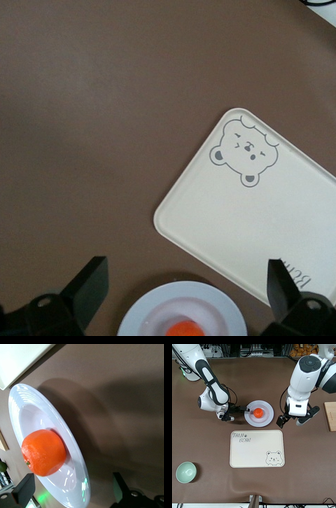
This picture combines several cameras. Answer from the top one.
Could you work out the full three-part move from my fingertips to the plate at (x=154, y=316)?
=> 0.08 metres left, 0.21 metres down, 0.28 metres forward
